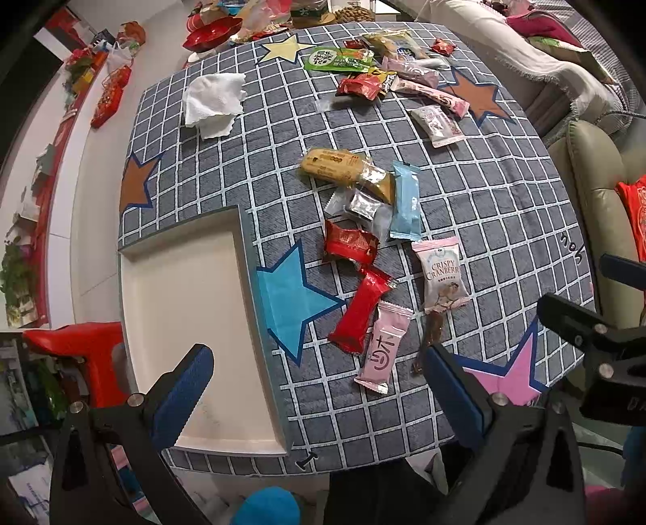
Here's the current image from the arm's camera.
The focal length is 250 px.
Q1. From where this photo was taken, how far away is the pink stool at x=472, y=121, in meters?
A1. no pink stool visible

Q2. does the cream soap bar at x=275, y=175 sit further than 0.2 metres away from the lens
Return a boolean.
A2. not in this picture

Q3. Could you work out the distance between the white tray at x=182, y=307 and the point at x=407, y=322, in meters?
A3. 0.283

Q4. Is a red bar in the frame? Return a boolean.
A4. true

